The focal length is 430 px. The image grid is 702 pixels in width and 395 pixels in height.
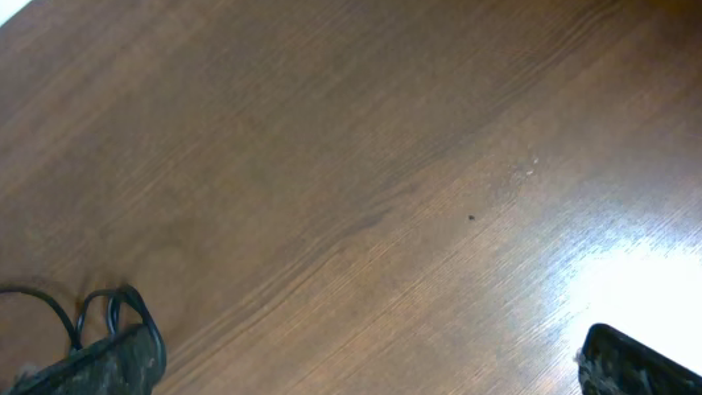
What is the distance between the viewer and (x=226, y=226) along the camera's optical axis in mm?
441

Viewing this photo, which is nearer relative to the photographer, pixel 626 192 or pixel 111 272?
pixel 626 192

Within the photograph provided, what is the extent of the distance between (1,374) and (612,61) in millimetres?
703

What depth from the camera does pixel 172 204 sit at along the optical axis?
0.446 metres

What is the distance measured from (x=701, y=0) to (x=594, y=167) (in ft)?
0.680

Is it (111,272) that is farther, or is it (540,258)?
(111,272)

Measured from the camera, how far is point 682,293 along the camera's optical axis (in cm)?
40.8

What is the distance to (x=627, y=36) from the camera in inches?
16.84

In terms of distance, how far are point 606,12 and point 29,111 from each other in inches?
24.17

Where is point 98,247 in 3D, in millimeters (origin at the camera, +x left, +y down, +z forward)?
(260, 52, 449)

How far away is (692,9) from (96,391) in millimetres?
575

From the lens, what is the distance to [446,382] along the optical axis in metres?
0.417

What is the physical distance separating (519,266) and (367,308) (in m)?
0.157

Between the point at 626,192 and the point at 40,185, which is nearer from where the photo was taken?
the point at 626,192

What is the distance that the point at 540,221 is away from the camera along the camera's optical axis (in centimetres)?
42.1

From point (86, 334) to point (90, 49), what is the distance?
299 mm

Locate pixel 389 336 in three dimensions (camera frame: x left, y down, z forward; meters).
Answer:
(-0.039, 0.138, 0.423)

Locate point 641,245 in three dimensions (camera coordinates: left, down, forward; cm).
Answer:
(-29.0, 4.7, 41.3)

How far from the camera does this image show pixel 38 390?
2.59 inches

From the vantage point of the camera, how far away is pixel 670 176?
0.416 meters

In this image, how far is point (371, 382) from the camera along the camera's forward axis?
421 mm
